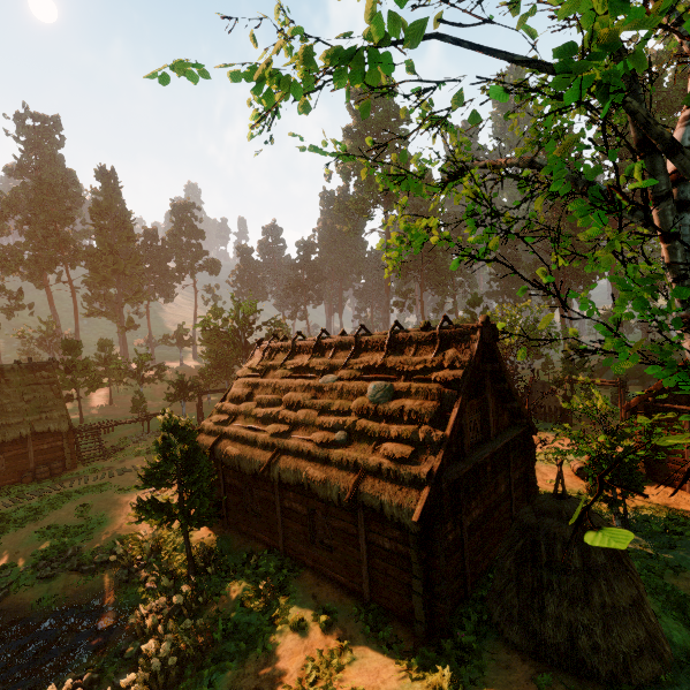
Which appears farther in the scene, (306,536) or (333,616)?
(306,536)

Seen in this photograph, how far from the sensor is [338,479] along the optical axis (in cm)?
1081

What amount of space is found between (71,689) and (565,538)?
12995 millimetres

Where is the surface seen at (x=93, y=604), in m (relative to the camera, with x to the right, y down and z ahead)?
(-9.35, 9.65, 13.34)

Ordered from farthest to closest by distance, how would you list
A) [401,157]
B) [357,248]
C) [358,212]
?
1. [357,248]
2. [358,212]
3. [401,157]

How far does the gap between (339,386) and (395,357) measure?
233 cm

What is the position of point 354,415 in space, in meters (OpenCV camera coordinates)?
(0.29, 2.36, 12.27)

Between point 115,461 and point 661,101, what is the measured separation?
74.3 m

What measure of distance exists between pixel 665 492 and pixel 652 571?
6.95 metres

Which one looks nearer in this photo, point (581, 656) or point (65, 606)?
point (581, 656)

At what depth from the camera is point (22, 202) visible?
59648 millimetres

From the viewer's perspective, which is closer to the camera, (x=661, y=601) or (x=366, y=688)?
(x=366, y=688)

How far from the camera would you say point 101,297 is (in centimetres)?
5847

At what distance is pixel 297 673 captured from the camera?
333 inches

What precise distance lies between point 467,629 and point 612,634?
9.85 feet

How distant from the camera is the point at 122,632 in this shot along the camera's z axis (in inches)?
466

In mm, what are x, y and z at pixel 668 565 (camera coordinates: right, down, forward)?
(9959, 6792, 11456)

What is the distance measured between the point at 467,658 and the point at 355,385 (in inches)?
306

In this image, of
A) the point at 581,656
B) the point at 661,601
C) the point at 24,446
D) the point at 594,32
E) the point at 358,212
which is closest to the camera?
the point at 594,32

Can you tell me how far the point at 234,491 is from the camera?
15439mm

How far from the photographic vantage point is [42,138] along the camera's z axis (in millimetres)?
59409

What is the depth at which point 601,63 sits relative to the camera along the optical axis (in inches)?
105

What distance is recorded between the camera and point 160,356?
71638 millimetres
